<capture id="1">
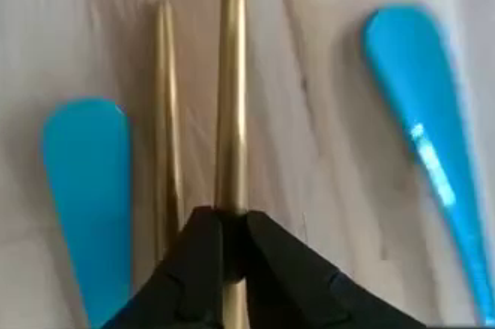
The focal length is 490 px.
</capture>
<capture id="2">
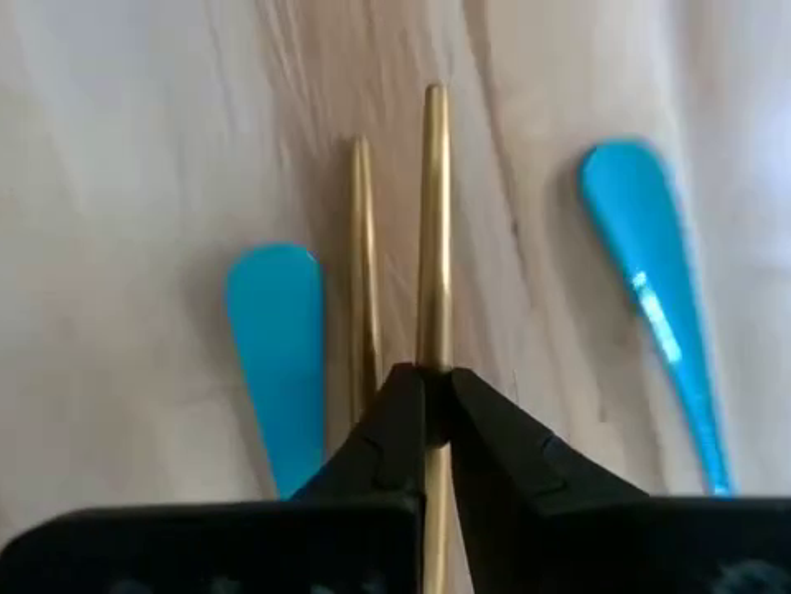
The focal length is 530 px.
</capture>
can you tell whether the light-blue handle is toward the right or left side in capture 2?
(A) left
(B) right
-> A
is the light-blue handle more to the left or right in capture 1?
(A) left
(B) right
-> A
